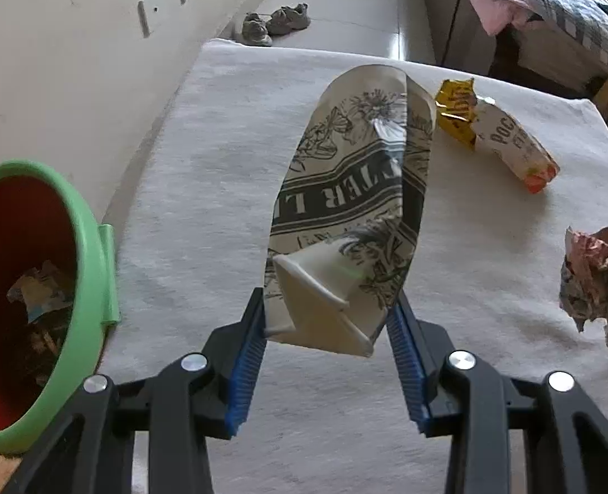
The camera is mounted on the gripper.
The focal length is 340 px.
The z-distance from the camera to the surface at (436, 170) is twenty-six centimetres.
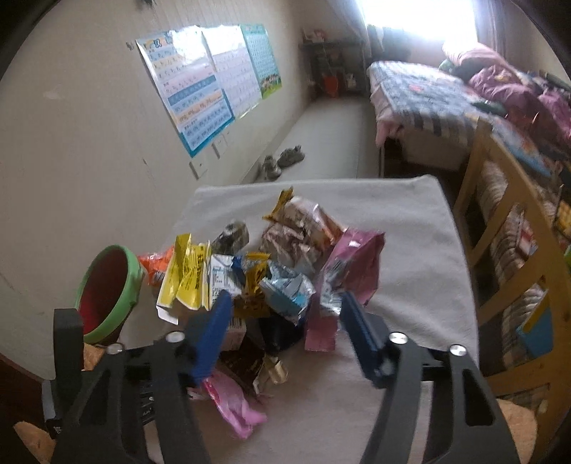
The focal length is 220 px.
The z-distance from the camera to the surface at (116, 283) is forty-five centimetres.
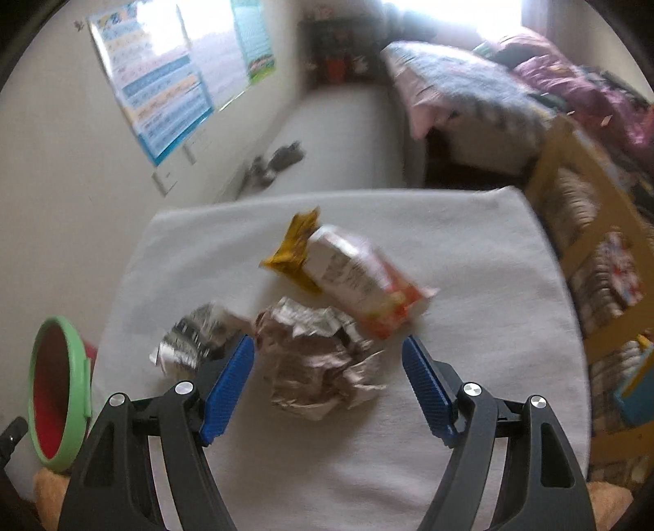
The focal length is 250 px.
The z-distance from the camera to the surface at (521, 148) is thirty-seven centimetres.
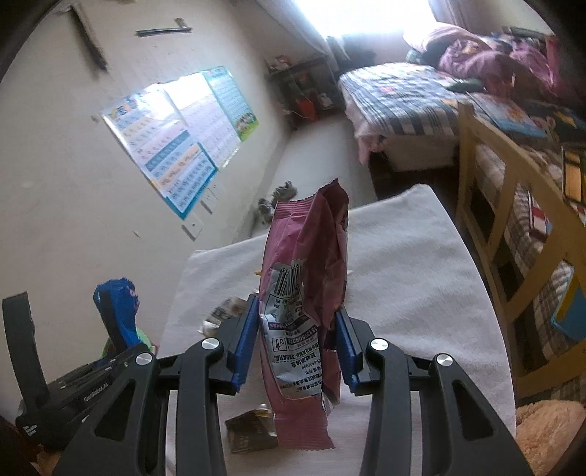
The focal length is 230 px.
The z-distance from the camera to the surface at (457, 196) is fifty-eight centimetres.
